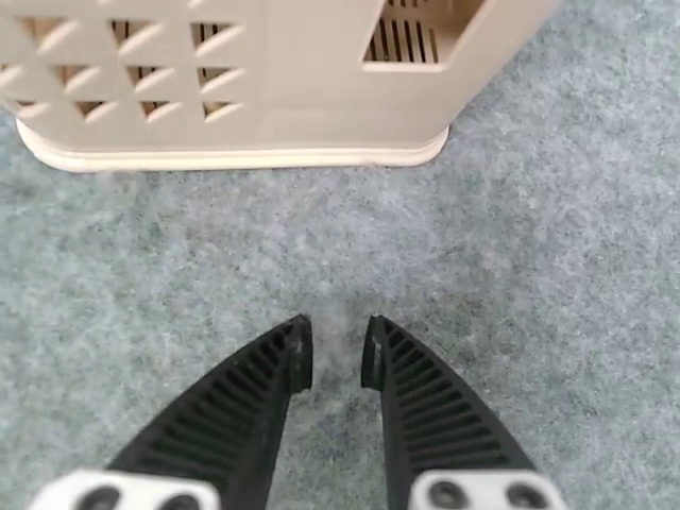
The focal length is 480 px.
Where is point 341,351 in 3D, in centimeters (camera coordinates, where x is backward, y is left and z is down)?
(-15.2, 0.3, 3.0)

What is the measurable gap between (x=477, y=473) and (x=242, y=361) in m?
0.056

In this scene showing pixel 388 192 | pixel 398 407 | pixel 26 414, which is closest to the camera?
pixel 398 407

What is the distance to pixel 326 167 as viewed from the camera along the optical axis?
0.541 feet

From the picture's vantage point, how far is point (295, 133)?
5.74 inches

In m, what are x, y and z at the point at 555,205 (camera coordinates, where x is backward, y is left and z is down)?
(-0.182, -0.077, -0.019)

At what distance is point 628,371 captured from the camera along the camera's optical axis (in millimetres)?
172

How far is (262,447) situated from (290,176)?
9.5 cm

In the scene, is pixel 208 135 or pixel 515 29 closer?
pixel 515 29

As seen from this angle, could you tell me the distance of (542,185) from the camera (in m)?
0.183

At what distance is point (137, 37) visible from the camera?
0.097 metres

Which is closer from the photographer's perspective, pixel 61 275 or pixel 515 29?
pixel 515 29

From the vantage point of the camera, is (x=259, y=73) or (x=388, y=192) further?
(x=388, y=192)

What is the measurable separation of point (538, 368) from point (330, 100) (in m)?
0.112

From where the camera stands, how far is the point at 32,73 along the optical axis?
103 mm

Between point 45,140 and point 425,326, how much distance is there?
128mm

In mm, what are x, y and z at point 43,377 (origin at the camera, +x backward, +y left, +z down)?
(-133, 85, 34)

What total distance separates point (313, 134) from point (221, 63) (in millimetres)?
44

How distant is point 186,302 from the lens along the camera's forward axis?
0.477 feet

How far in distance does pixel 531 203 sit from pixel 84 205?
15.2cm

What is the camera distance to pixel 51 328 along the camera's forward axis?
0.136 metres

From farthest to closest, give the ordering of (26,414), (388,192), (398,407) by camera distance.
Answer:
(388,192) > (26,414) > (398,407)

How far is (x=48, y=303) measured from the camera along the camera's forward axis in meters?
0.138
